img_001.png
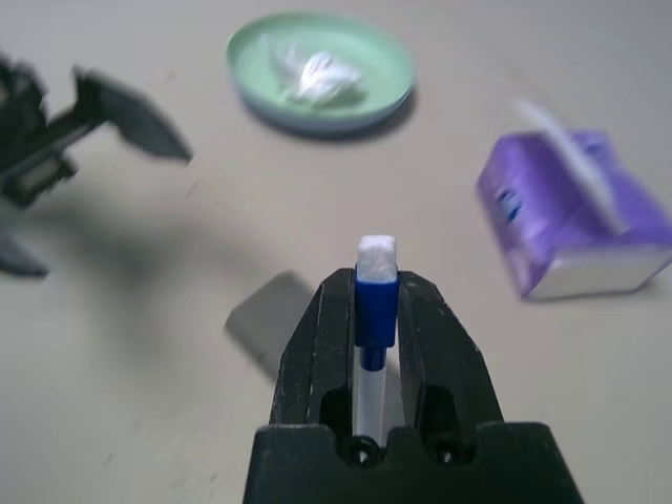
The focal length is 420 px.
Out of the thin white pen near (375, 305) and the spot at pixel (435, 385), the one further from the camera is the thin white pen near (375, 305).
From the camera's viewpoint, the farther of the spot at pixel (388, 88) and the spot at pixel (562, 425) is the spot at pixel (388, 88).
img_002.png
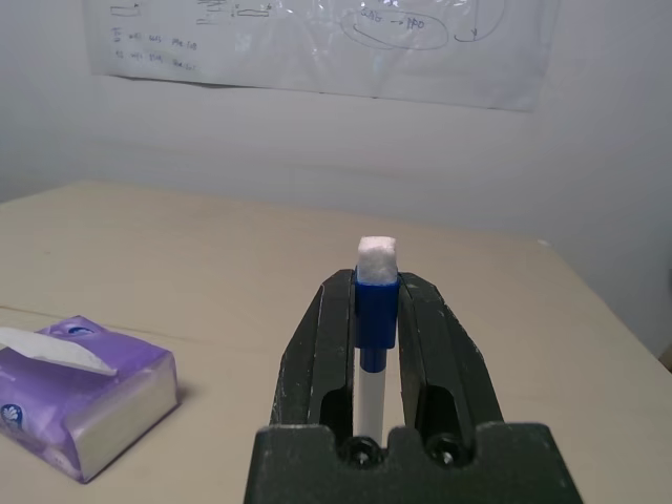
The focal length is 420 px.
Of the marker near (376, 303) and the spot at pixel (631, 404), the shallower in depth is the marker near (376, 303).
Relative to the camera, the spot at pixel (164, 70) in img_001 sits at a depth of 43 cm.
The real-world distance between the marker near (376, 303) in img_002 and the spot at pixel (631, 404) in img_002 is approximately 50 cm.
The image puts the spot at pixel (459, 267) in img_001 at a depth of 32 cm.
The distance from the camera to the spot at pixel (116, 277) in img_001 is 29 cm.
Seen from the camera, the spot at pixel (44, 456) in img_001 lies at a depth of 22 cm.
